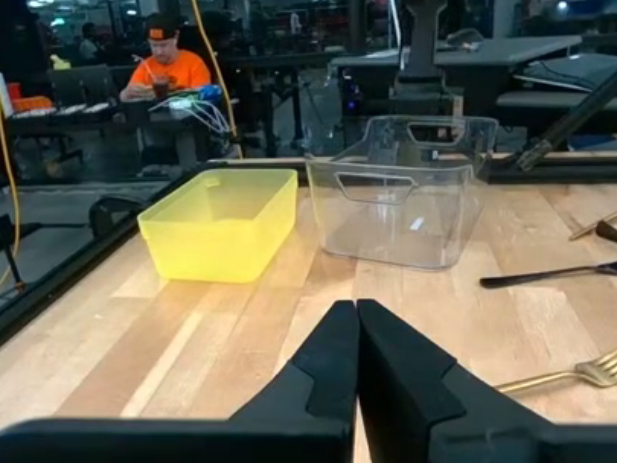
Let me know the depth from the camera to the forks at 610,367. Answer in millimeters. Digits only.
337

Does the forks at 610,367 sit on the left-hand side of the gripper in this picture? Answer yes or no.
No

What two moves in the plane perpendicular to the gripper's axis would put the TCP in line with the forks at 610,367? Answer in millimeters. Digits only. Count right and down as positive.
(199, 146)

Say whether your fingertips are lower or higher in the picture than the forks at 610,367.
Higher

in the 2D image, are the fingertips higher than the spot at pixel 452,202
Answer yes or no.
No

